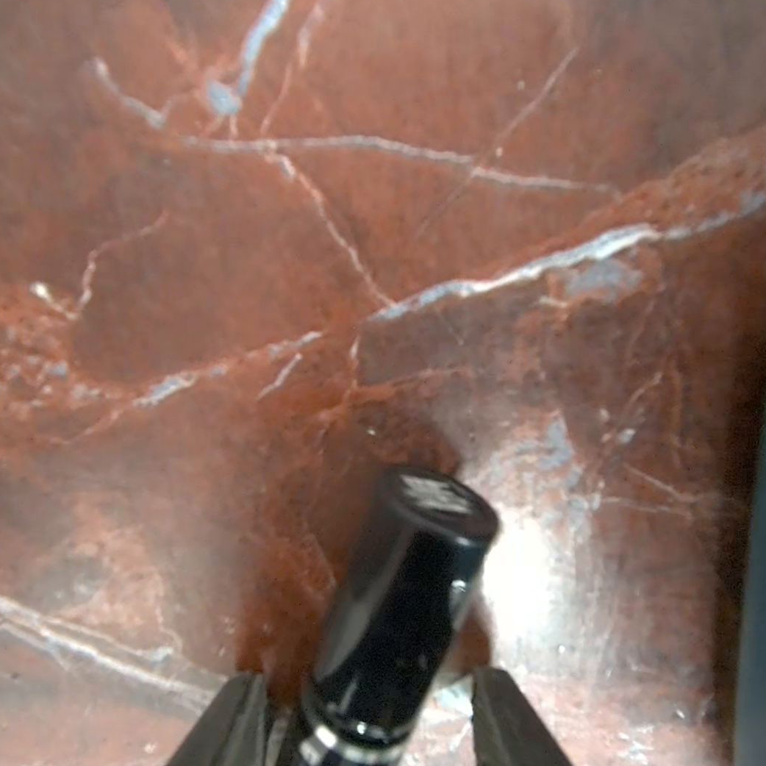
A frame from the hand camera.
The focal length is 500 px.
What's the distance from my viewpoint to the black lipstick at pixel [344, 726], in inches? Roughly is fine.
3 inches.
